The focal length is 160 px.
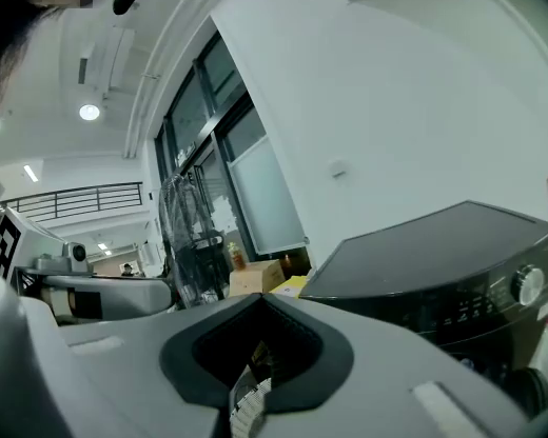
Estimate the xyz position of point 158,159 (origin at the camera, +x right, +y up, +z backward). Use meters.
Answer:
(-3.080, 1.609, -3.533)

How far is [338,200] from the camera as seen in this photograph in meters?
0.98

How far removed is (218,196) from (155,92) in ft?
10.41

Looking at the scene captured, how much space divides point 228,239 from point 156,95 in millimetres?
3719

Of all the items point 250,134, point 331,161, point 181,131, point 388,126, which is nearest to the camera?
point 388,126

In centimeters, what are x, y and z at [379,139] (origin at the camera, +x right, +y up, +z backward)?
(60.2, 44.5, -76.0)

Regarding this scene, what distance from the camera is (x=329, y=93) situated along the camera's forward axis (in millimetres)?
851

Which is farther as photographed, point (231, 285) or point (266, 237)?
point (266, 237)

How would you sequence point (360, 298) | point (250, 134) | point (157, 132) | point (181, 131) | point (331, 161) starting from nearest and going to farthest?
1. point (360, 298)
2. point (331, 161)
3. point (250, 134)
4. point (181, 131)
5. point (157, 132)

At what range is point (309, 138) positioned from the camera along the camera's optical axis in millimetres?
1009

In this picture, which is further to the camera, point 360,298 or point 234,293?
point 234,293

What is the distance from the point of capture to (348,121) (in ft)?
2.75

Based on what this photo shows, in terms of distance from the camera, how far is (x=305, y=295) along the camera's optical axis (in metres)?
0.36

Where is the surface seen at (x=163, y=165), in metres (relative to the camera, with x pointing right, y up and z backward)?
(-2.835, 1.385, -3.485)

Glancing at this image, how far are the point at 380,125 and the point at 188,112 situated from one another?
3.32 metres

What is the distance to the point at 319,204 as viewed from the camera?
1063mm

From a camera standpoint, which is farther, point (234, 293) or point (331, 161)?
point (234, 293)

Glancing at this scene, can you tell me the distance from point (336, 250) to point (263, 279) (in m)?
0.84

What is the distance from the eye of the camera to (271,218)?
175.3 centimetres

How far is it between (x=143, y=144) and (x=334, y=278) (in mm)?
5479

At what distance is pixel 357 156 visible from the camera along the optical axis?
2.813ft

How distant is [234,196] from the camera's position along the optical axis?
1939mm

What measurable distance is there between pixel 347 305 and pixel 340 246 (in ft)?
1.33
